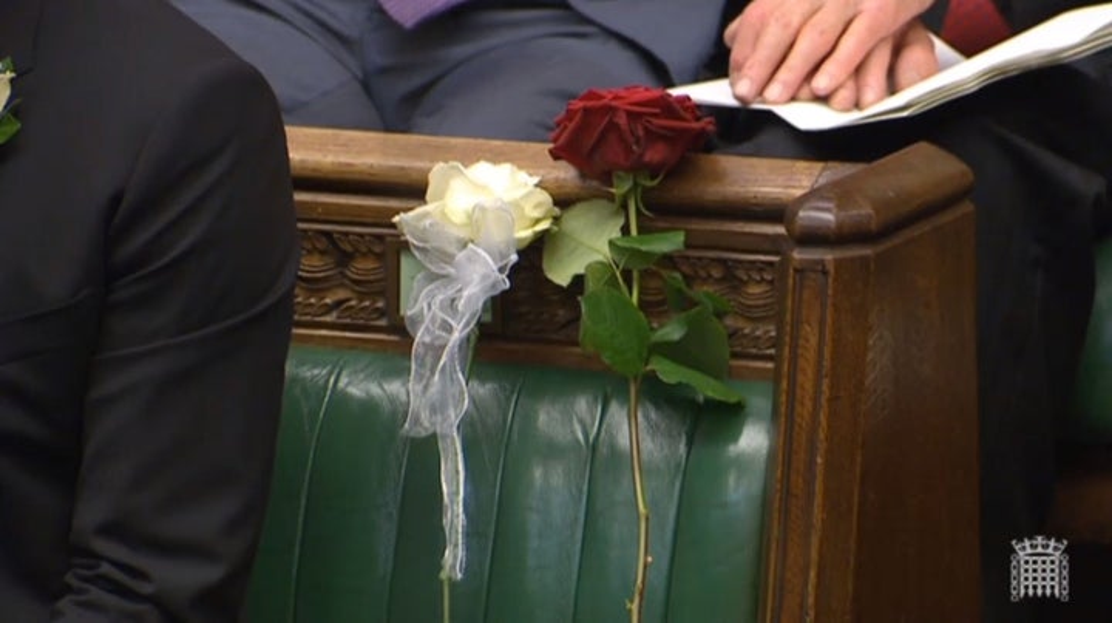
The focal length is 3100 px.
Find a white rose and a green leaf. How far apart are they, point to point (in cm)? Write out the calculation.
White rose: at (487, 187), depth ≈ 168.0 cm
Green leaf: at (694, 379), depth ≈ 166.6 cm
Offset in the image plane ≈ 15.2 cm
Depth offset = 168.0 − 166.6 = 1.4 cm
Total distance = √(offset in the image plane² + depth offset²) = √(15.2² + 1.4²) = 15.3 cm
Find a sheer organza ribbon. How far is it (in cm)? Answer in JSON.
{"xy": [451, 337], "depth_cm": 170.5}
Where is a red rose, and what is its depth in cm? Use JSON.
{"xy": [627, 132], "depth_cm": 164.9}
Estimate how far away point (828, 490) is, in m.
1.546
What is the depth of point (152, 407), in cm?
148.9
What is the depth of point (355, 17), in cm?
194.7
